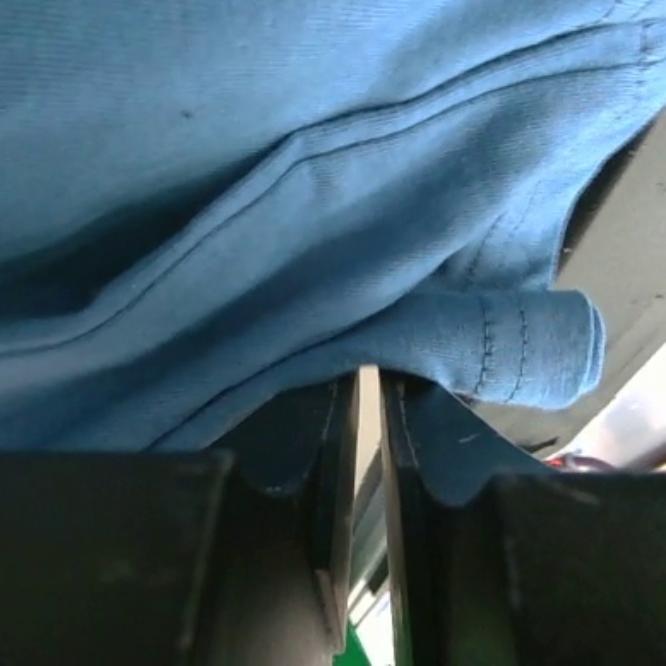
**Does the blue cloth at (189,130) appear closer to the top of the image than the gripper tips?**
Yes.

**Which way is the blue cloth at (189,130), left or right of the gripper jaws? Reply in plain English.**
To grasp the blue cloth at (189,130), the jaws have to slide left.

